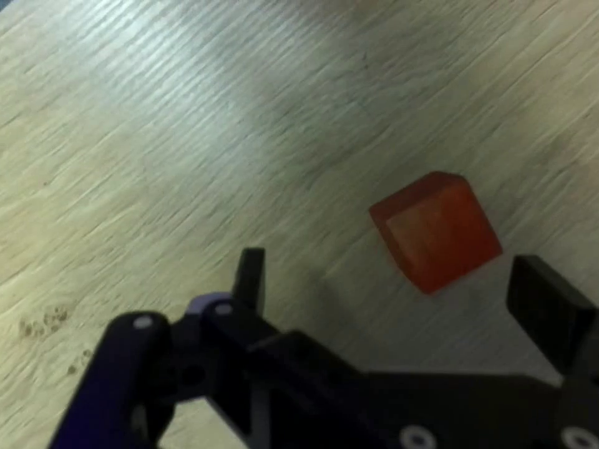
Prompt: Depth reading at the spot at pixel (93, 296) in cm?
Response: 22.1

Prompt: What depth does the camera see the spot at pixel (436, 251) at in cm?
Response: 20.0

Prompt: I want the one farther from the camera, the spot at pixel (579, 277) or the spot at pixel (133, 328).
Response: spot at pixel (579, 277)

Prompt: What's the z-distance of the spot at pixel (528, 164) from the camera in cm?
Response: 22.9

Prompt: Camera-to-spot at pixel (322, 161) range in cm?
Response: 22.1

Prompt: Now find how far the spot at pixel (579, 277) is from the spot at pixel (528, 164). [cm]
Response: 6.6

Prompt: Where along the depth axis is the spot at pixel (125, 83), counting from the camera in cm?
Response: 20.9

